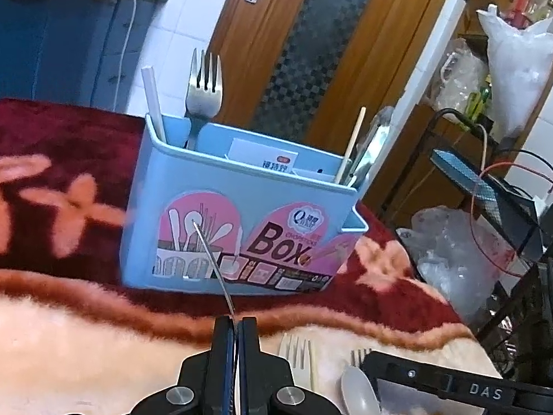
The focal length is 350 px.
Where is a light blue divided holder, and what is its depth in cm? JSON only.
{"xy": [279, 233], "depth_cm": 23.7}
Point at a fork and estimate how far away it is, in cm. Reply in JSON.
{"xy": [204, 93], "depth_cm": 22.5}
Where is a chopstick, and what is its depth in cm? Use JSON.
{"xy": [338, 174], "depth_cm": 29.5}
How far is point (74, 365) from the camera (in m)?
0.166
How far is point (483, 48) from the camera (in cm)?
90.4
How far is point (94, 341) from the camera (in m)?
0.183
